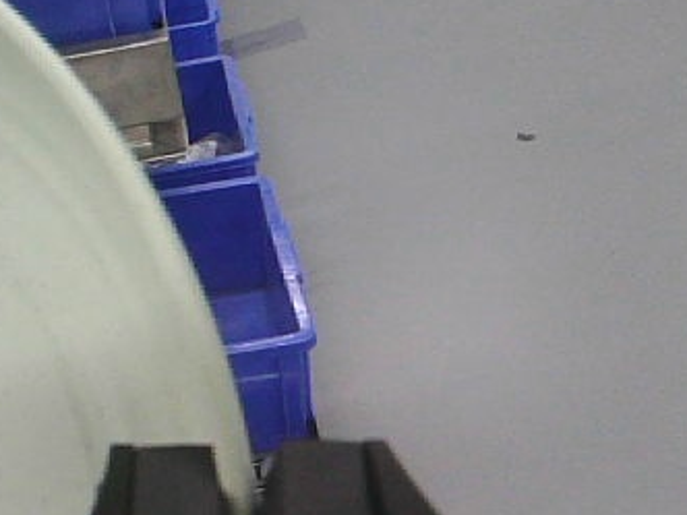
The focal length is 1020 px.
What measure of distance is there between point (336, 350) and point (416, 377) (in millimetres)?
130

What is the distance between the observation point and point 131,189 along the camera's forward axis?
0.415ft

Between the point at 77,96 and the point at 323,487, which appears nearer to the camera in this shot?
the point at 323,487

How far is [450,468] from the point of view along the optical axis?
130.5 centimetres

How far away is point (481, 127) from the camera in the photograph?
181.8 cm

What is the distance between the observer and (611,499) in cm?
124.2

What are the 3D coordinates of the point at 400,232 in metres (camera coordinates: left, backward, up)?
(-0.090, -1.642, 0.040)

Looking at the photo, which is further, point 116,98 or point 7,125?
point 116,98

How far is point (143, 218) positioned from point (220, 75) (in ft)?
4.163

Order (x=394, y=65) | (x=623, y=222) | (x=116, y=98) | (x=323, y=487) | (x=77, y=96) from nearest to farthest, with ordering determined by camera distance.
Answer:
(x=323, y=487) < (x=77, y=96) < (x=116, y=98) < (x=623, y=222) < (x=394, y=65)

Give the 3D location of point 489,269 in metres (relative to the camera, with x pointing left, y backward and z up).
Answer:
(-0.215, -1.551, -0.018)

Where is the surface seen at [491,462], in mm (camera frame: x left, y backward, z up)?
(-182, -1304, -255)

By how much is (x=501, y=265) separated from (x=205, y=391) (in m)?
1.446

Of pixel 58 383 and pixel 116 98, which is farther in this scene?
pixel 116 98

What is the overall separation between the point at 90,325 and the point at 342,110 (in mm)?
1821

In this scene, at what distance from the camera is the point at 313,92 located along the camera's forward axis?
2010 millimetres

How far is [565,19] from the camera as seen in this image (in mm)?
2031

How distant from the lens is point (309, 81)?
6.695 ft

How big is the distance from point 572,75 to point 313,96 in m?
0.480

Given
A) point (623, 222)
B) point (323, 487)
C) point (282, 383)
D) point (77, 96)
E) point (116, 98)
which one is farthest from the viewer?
point (623, 222)

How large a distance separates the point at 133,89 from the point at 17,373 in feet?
2.315

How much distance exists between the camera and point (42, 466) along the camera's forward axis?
5.86 inches

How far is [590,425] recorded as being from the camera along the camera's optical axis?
1323mm
